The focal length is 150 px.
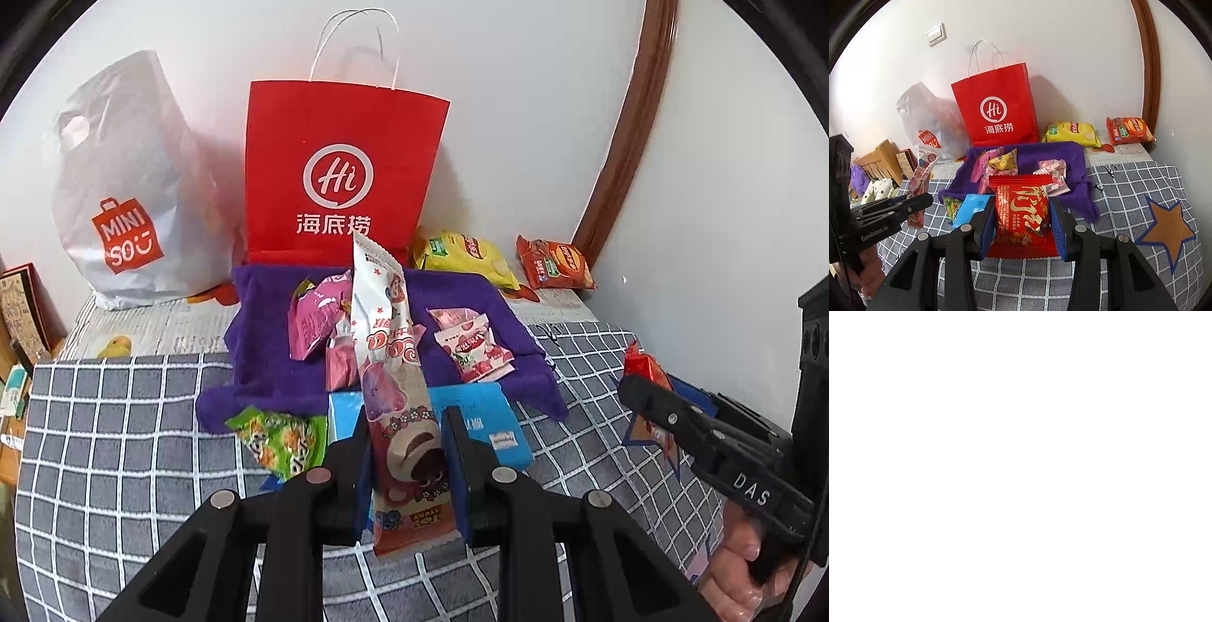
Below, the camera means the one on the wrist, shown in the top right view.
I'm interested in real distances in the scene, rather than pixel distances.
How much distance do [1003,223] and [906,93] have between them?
48.8cm

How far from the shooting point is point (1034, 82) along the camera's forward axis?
460 millimetres

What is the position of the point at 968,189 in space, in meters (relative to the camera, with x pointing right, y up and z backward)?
(-0.148, -0.072, -0.371)

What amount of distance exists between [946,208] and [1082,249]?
1.089ft

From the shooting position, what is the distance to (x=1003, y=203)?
10.4cm

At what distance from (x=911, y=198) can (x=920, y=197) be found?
12mm

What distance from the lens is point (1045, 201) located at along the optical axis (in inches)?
4.22

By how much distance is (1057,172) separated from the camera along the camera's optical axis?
1.077 ft

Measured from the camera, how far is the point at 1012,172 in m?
0.329

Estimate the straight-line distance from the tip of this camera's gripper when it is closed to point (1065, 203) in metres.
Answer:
0.171

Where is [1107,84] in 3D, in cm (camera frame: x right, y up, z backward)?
(30.1, 28.6, -41.7)

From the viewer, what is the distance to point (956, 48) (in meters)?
0.383

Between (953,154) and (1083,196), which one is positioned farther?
(953,154)

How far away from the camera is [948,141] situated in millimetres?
464

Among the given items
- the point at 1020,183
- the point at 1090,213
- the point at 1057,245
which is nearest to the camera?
the point at 1057,245

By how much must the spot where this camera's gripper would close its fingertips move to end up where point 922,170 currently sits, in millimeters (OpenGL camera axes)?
(-140, 26, -37)

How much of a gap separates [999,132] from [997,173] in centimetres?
18.1

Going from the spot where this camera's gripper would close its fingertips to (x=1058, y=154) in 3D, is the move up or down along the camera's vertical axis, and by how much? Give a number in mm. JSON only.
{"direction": "up", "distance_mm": 61}

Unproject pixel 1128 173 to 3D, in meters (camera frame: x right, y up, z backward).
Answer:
(0.272, -0.029, -0.314)

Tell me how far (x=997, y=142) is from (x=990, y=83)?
0.640 feet

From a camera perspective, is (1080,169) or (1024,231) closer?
(1024,231)

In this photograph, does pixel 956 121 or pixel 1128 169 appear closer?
pixel 1128 169

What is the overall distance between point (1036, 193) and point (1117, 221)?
231 mm

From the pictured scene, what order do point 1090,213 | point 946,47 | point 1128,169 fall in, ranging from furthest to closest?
point 946,47, point 1128,169, point 1090,213

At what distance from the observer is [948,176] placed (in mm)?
453

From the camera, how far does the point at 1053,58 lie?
1.303ft

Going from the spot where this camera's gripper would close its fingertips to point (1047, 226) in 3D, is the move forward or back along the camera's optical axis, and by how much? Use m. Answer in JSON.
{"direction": "back", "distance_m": 0.032}
